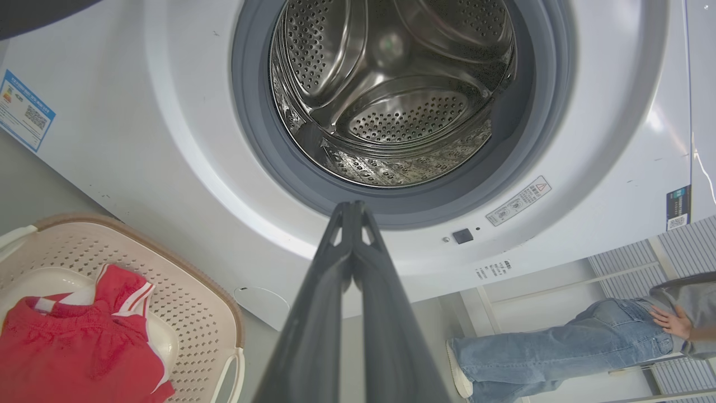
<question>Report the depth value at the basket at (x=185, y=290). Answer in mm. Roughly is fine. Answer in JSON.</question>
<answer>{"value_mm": 407}</answer>
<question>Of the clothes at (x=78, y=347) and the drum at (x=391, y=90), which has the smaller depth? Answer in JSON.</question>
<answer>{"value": "clothes"}</answer>
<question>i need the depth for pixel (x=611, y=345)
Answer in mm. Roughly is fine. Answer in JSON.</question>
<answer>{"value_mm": 1225}</answer>
